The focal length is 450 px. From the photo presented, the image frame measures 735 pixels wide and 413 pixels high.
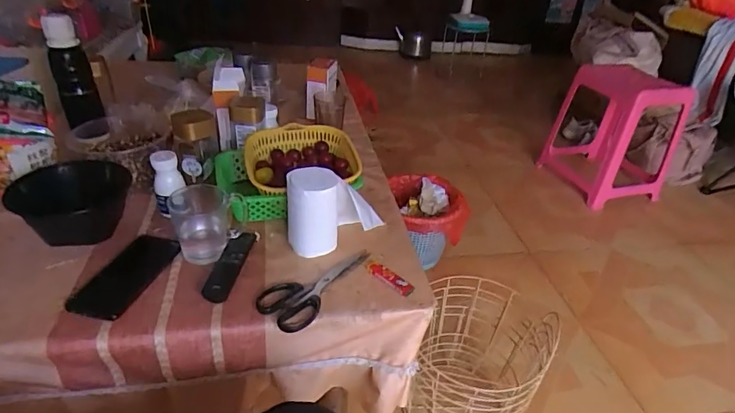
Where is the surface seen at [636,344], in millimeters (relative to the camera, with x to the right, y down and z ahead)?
(711, 364, 1175)

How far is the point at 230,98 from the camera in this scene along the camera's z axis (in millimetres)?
873

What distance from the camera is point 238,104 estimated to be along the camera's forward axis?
33.38 inches

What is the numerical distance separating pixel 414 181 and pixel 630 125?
0.782 m

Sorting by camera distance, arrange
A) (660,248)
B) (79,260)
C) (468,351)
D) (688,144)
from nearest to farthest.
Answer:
1. (79,260)
2. (468,351)
3. (660,248)
4. (688,144)

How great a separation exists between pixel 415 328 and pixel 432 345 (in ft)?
1.345

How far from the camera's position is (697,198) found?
5.898 feet

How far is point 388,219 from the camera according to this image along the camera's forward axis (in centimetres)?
79.4

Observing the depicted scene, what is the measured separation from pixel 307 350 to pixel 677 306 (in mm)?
1170

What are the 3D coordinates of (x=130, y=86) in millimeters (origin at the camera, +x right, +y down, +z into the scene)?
(-598, -304, 1135)

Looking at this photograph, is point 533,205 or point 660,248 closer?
point 660,248

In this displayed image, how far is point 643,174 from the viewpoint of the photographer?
1812 millimetres

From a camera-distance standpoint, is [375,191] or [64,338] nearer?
[64,338]

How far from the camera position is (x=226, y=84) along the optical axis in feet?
2.923

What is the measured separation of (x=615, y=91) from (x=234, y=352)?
1787 mm

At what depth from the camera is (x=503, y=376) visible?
95.5 centimetres

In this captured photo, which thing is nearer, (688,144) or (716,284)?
(716,284)

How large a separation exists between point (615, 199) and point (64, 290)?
1.733 meters

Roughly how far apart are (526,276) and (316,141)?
746mm

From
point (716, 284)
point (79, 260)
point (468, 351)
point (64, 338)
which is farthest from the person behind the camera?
point (716, 284)

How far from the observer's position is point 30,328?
1.852 feet

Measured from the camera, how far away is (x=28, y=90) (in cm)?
80.4

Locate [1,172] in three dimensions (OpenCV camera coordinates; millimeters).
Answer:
(-615, -57, 758)
